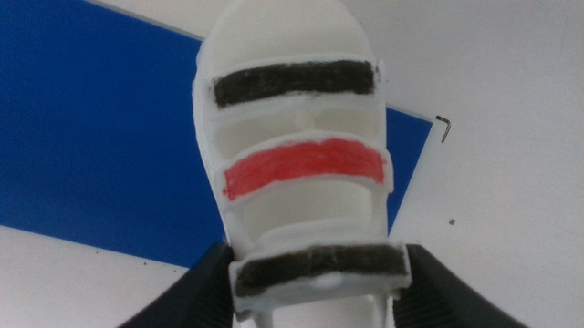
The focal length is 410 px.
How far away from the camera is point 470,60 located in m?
0.187

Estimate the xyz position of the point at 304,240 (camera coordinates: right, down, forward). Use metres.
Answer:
(0.004, 0.016, 0.090)

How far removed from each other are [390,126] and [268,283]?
12.0cm

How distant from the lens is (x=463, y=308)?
0.082m

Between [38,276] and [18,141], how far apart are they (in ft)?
0.191

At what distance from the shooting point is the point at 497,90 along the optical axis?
0.626ft

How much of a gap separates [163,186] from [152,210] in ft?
0.039

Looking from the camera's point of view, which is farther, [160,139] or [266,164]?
[160,139]

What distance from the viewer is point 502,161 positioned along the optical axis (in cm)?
19.7

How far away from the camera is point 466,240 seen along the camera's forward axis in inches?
7.94

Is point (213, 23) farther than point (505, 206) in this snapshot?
No

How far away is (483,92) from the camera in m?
0.190

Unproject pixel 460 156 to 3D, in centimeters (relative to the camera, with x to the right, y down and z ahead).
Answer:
(8.2, -0.5, 19.4)

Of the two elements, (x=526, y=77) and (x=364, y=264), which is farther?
(x=526, y=77)

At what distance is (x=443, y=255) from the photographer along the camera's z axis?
201 millimetres

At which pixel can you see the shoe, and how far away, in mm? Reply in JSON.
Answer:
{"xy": [297, 156], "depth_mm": 93}

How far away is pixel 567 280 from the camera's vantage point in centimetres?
21.5

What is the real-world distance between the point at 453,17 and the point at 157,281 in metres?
0.176
